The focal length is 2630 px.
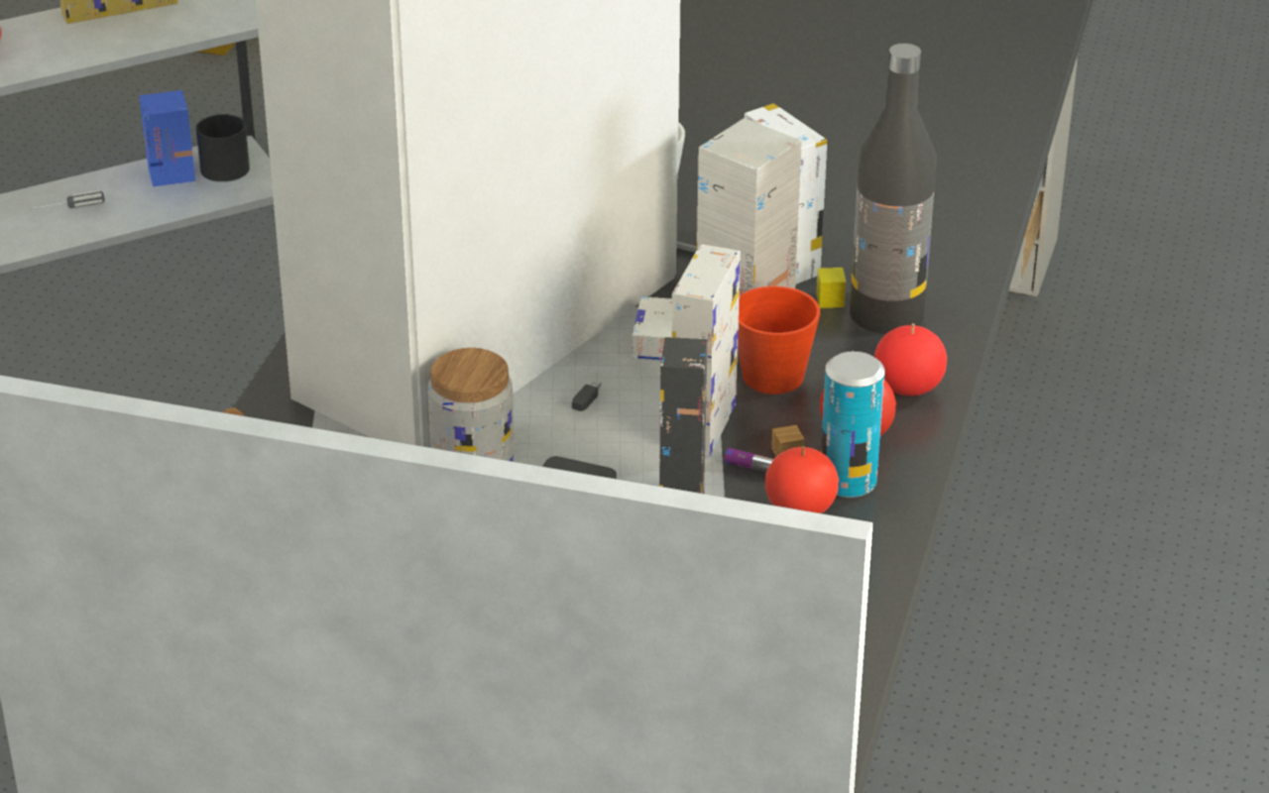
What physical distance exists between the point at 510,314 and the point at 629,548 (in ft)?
2.147

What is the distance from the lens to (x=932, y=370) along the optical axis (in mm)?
2537

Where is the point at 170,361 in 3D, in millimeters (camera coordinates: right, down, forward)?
(-690, -52, 3912)

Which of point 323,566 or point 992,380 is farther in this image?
point 992,380

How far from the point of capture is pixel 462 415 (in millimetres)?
2400

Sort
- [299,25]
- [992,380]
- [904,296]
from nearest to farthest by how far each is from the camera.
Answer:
[299,25] < [904,296] < [992,380]

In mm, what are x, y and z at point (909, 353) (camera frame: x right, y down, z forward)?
(264, -41, 2532)

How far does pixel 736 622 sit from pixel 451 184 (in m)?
0.621

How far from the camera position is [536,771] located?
205.8cm

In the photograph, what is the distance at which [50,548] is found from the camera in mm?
2063

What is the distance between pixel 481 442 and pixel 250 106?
2.109m

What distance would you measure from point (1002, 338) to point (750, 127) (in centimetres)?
143.4

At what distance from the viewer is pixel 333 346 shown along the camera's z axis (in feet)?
8.147

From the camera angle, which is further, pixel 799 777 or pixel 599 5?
pixel 599 5

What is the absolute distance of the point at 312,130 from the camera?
2.352 meters

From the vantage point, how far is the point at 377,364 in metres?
2.454

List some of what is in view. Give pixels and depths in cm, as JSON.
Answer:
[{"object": "box", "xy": [683, 414], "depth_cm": 233.2}]

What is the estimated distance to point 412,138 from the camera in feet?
7.531
